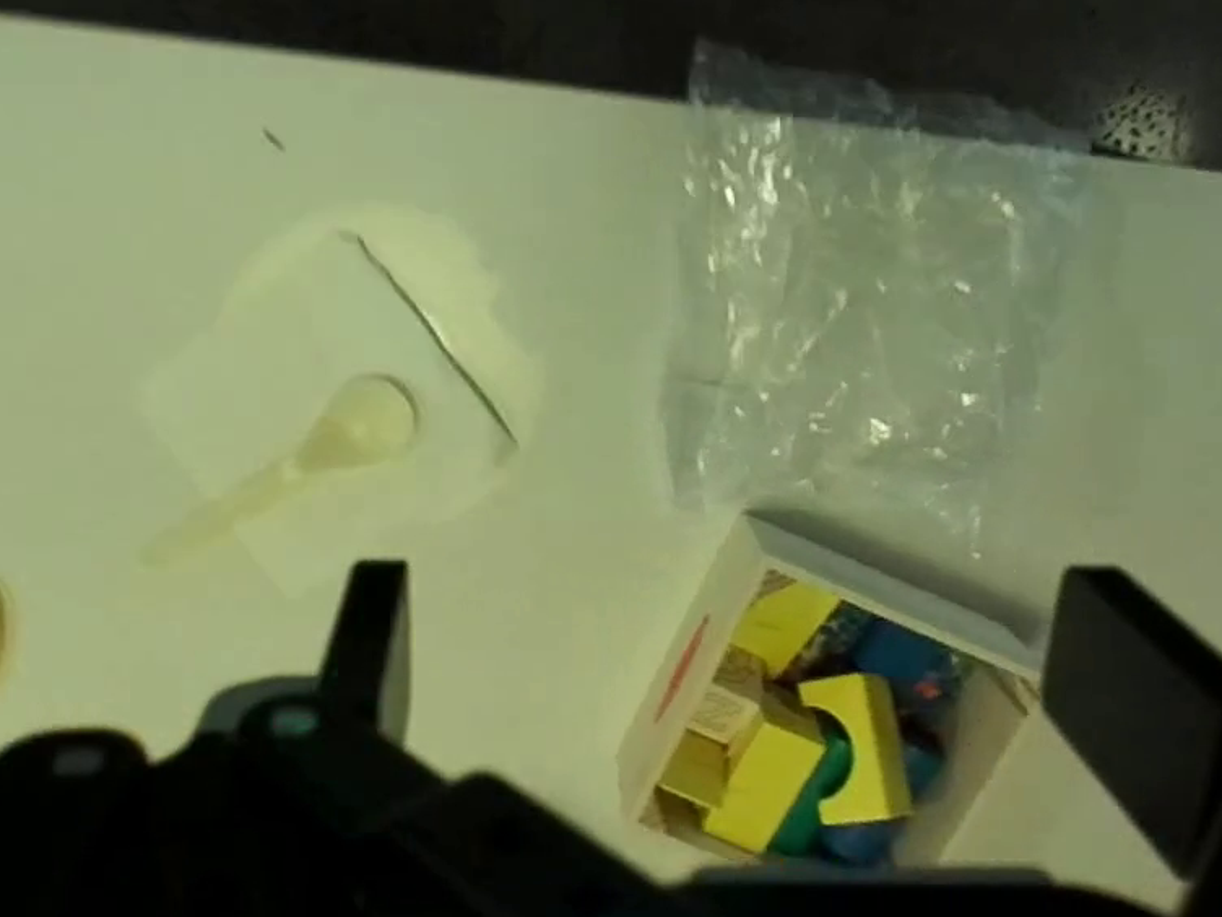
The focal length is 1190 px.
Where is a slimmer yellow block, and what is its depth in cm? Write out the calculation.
Location: (873, 800)
Edge pixels: (844, 676), (867, 821)
Apparent size = sqrt((867 - 844)**2 + (821 - 676)**2) = 147 px
True size ~ 6.0 cm
Depth = focal length * true size / apparent size = 1190 * 6.0 / 147 = 48.6 cm
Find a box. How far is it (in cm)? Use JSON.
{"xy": [787, 589], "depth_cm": 50.4}
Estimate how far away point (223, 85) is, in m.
0.482
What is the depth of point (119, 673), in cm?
55.5
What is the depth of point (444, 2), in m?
1.224
